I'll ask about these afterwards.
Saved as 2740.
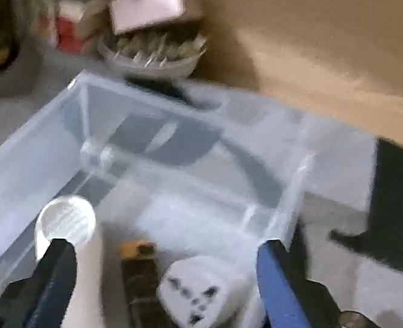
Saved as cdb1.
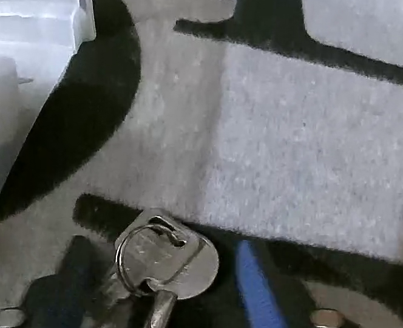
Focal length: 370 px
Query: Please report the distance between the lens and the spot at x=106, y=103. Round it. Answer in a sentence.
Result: It's roughly 16 cm from the lens.
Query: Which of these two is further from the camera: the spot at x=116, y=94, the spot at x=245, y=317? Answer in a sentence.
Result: The spot at x=116, y=94 is the farther one.
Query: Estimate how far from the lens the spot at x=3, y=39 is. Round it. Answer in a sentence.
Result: Its depth is about 11 cm.
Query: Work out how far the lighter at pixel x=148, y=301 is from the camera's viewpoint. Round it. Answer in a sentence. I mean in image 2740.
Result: I'd estimate 19 cm.
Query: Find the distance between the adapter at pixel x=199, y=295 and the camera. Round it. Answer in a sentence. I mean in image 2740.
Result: Its depth is about 19 cm.
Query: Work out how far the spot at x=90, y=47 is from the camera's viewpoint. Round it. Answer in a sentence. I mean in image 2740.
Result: Its depth is about 35 cm.
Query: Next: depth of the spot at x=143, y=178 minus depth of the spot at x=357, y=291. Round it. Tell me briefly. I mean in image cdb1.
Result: 2 cm behind.
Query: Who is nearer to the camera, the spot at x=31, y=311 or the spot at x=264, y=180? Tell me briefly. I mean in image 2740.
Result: Looks like the spot at x=31, y=311.
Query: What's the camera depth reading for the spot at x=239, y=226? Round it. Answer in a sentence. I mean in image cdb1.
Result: Its depth is about 13 cm.
